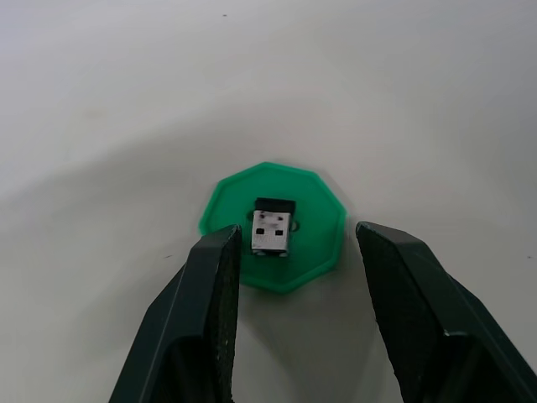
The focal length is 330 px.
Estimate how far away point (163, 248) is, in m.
0.123
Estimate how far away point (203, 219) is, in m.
0.119
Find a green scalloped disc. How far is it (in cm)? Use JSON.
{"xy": [315, 243], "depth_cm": 11.3}
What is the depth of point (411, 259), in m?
0.070
